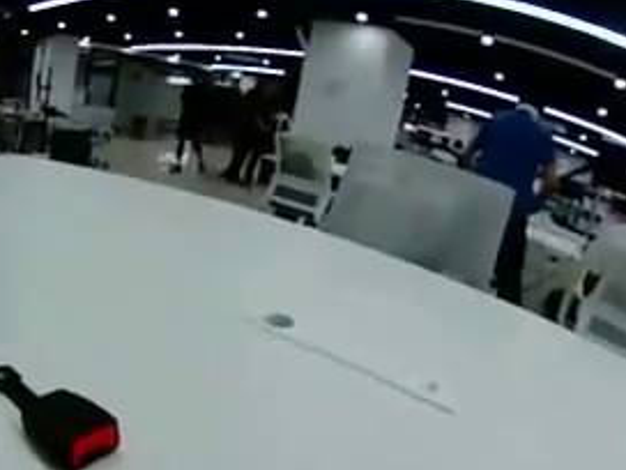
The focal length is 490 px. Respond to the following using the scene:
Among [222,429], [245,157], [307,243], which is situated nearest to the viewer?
[222,429]

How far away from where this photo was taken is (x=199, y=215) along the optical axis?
3.772 ft

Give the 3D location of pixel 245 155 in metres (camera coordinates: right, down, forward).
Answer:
(-0.784, -0.972, 5.798)

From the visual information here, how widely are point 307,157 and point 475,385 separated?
2847 millimetres

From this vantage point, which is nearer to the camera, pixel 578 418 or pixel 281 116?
pixel 578 418

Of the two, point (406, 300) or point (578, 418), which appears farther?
point (406, 300)

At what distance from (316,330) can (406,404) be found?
0.585 feet

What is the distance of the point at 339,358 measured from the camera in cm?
57.1

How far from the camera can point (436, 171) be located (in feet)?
4.129

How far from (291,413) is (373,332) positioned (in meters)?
0.274

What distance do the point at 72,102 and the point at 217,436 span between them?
6818mm

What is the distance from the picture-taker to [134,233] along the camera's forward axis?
89.3 cm

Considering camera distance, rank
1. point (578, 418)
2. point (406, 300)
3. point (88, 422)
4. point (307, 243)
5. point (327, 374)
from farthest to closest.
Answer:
point (307, 243) > point (406, 300) > point (578, 418) > point (327, 374) > point (88, 422)

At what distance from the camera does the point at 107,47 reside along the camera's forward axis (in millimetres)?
6321

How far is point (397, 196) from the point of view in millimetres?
1277

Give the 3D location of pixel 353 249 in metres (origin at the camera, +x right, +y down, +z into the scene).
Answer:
(0.095, 0.033, 1.145)

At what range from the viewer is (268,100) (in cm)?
607.7

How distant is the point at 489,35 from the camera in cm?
538.5

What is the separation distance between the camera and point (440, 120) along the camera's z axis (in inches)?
258.79

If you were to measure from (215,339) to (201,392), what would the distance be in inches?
4.65

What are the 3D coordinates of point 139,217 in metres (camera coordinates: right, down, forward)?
(-0.374, -0.047, 1.018)

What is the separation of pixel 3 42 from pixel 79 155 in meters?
2.446

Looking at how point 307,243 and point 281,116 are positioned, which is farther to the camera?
point 281,116
